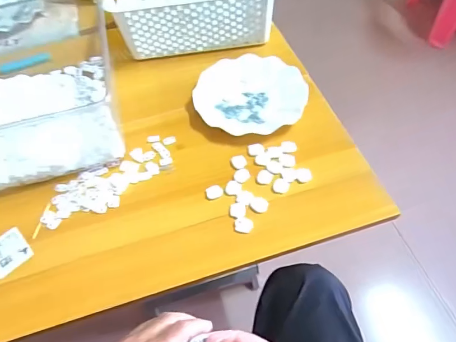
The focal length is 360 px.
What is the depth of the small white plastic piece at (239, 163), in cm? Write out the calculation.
Opposite edges: (230, 162), (247, 162)
Physical size ≈ 2.5 cm
Apparent size = 247 − 230 = 17 px
Distance from the camera = focal length × physical size / apparent size = 360 × 2.5 / 17 = 52.9 cm
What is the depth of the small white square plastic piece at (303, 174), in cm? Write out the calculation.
Opposite edges: (295, 176), (312, 176)
Physical size ≈ 2.4 cm
Apparent size = 312 − 295 = 17 px
Distance from the camera = focal length × physical size / apparent size = 360 × 2.4 / 17 = 50.8 cm
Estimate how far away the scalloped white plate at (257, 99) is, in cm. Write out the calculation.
Opposite edges: (191, 94), (308, 94)
Physical size ≈ 19.9 cm
Apparent size = 308 − 191 = 117 px
Distance from the camera = focal length × physical size / apparent size = 360 × 19.9 / 117 = 61.2 cm
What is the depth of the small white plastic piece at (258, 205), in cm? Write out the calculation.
Opposite edges: (249, 205), (268, 205)
Physical size ≈ 2.7 cm
Apparent size = 268 − 249 = 19 px
Distance from the camera = focal length × physical size / apparent size = 360 × 2.7 / 19 = 51.2 cm
